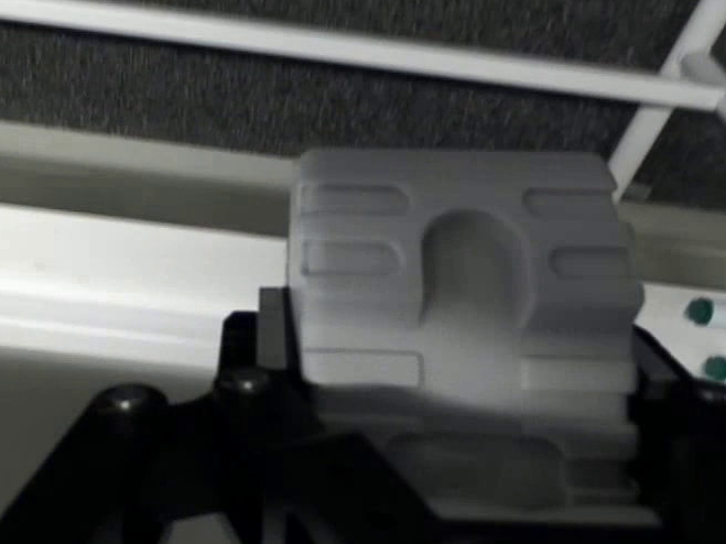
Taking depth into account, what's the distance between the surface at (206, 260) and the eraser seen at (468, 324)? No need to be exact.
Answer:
13 inches
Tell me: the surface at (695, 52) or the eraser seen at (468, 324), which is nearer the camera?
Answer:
the eraser seen at (468, 324)
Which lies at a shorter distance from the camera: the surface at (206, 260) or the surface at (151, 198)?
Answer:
the surface at (206, 260)
